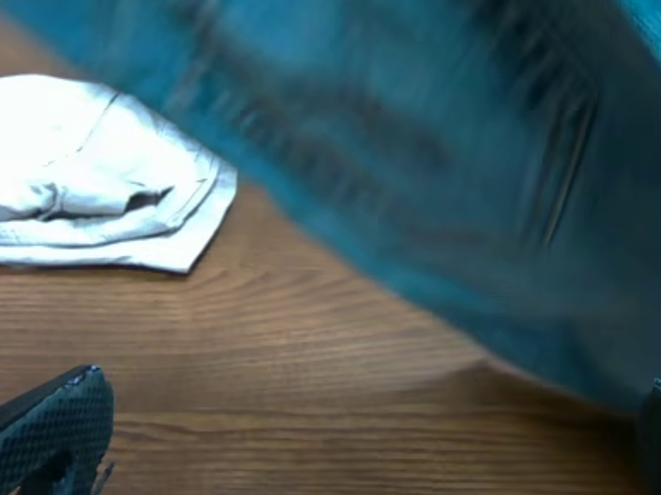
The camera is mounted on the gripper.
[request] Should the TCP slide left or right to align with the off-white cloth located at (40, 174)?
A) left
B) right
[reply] A) left
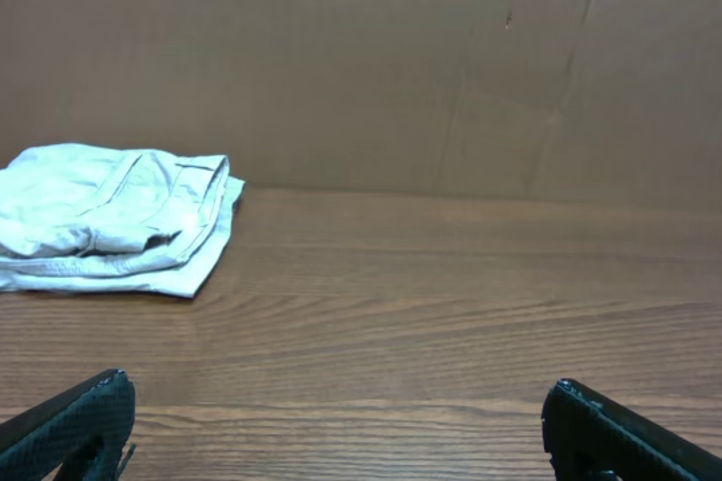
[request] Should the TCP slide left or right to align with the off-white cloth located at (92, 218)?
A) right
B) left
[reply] B) left
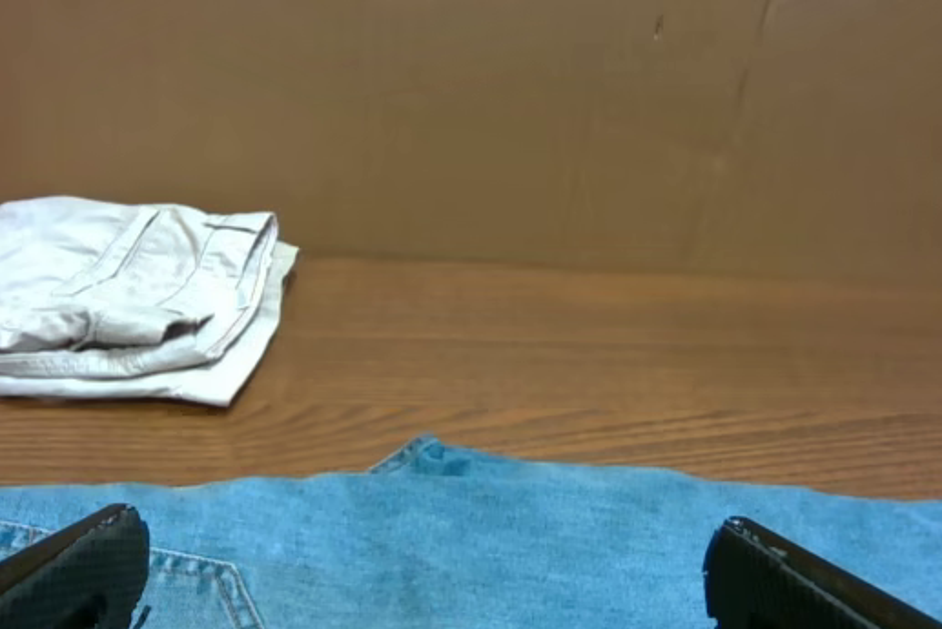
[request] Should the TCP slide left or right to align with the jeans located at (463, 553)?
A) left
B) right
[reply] B) right
